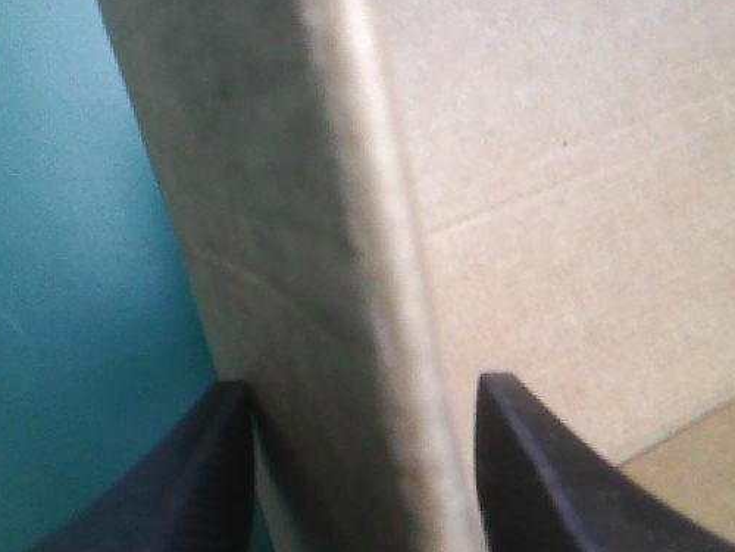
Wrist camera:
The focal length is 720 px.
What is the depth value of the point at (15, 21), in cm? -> Looks like 25.7 cm.
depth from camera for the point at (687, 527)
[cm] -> 7.5 cm, roughly.
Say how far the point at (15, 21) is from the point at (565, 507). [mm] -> They're about 259 mm apart.
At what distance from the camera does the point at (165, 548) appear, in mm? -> I'd estimate 75 mm.
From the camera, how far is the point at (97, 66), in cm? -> Around 26.5 cm.
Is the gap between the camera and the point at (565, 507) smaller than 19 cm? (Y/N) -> Y
